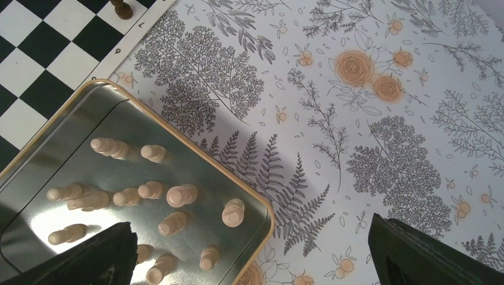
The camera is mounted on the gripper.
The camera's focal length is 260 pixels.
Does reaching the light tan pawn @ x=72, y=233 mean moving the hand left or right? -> left
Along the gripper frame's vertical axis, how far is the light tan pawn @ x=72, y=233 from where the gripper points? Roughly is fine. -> down 4 in
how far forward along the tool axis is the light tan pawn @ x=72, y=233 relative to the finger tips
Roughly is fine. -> around 3 in
